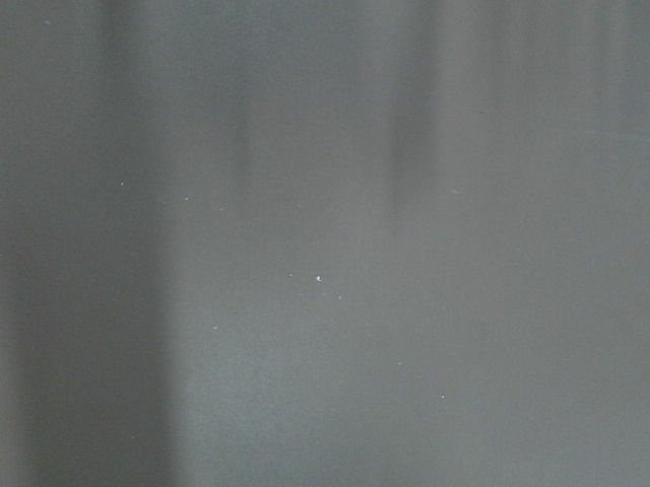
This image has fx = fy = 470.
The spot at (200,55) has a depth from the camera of 29.0 centimeters.
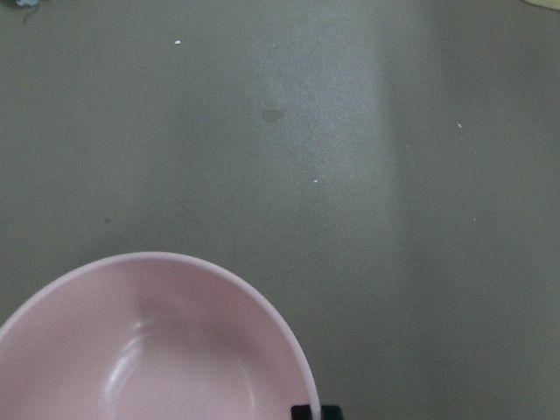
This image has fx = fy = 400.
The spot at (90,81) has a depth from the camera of 25.2 centimeters.
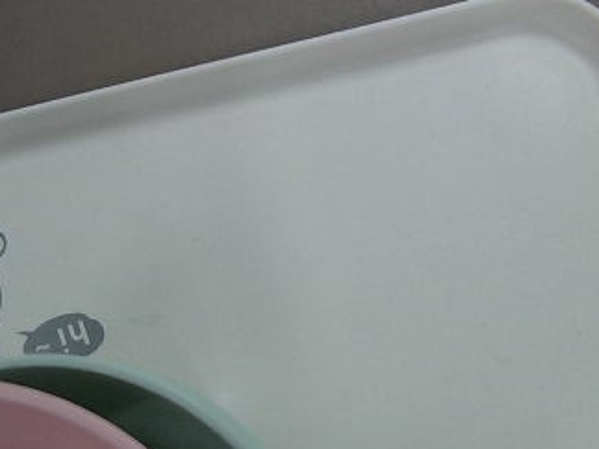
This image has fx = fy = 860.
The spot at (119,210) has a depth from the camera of 29.4 centimeters.
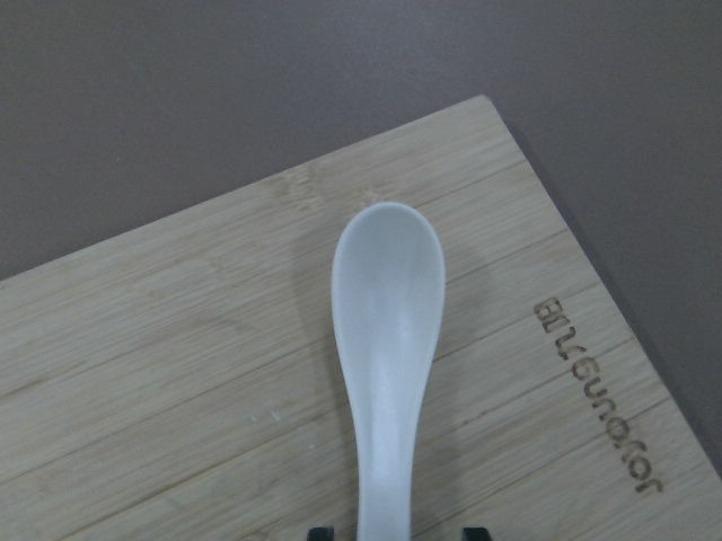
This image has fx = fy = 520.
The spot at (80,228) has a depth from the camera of 19.7 centimeters.
